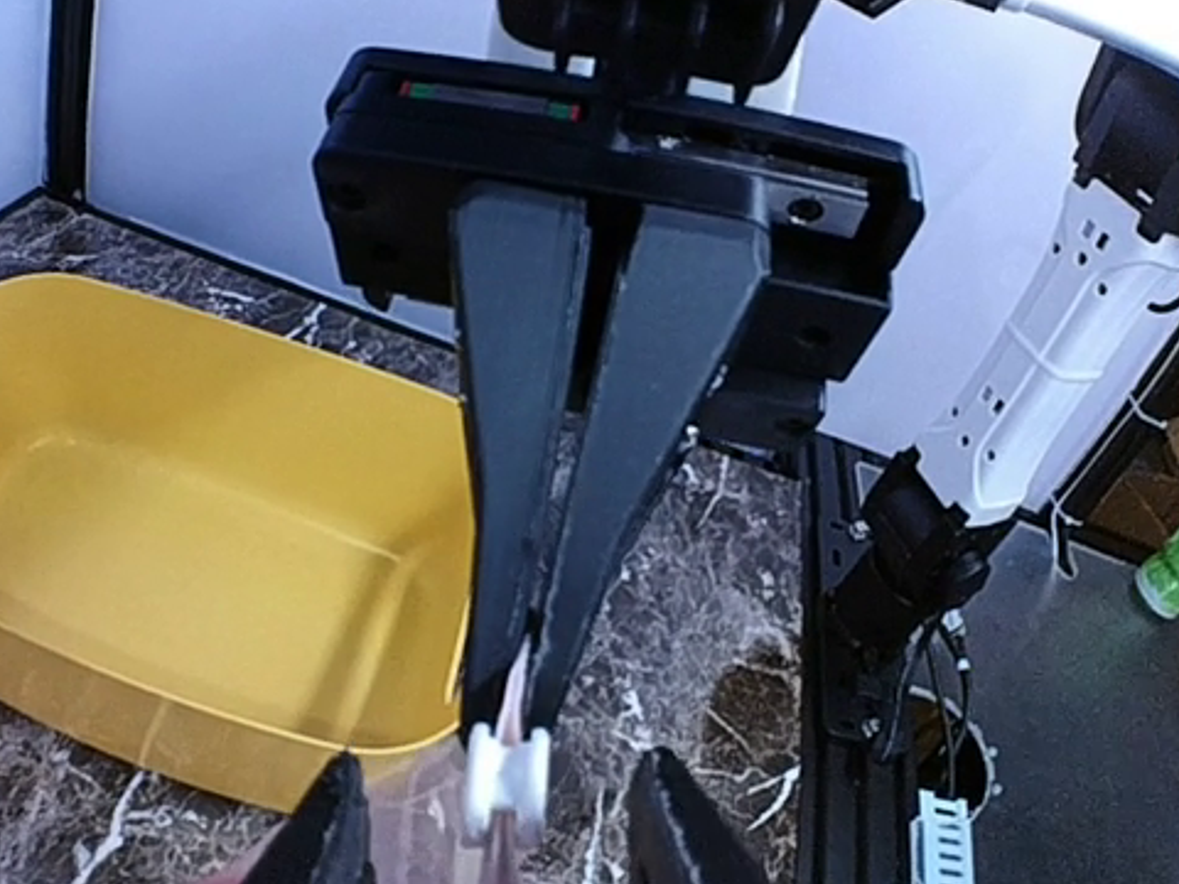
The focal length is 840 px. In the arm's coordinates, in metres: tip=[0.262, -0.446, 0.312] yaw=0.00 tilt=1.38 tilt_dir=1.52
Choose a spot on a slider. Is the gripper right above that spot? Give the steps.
Slider: pixel (504, 782)
Spot straight below the gripper: (495, 801)
Gap right in the image ≈ 0.001 m
Gap up in the image ≈ 0.003 m
Image right, in the arm's axes = (cos(yaw), sin(yaw)) = (cos(0.00), sin(0.00)) = (1.000, 0.000)
Image up, in the arm's axes = (-sin(yaw), cos(yaw)) = (0.000, 1.000)
Move = gap right * image right + gap up * image up = 0.001 * (1.000, 0.000) + 0.003 * (0.000, 1.000) = (0.001, 0.003) m
Target = tip + move = (0.262, -0.446) + (0.001, 0.003) = (0.263, -0.443) m
Length of the move = sqrt(0.001^2 + 0.003^2) = 0.003 m
Lined up (within 0.02 m)? 0.003 < 0.02, so yes
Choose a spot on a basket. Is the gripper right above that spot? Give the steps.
Basket: pixel (136, 536)
Spot straight below the gripper: (495, 801)
Gap right in the image ≈ -0.137 m
Gap up in the image ≈ 0.253 m
Image right, in the arm's axes = (cos(yaw), sin(yaw)) = (cos(0.00), sin(0.00)) = (1.000, 0.000)
Image up, in the arm's axes = (-sin(yaw), cos(yaw)) = (0.000, 1.000)
Move = gap right * image right + gap up * image up = -0.137 * (1.000, 0.000) + 0.253 * (0.000, 1.000) = (-0.137, 0.253) m
Target = tip + move = (0.262, -0.446) + (-0.137, 0.253) = (0.125, -0.193) m
Length of the move = sqrt((-0.137)^2 + 0.253^2) = 0.288 m
Lined up (within 0.02 m)? 0.288 >= 0.02, so no
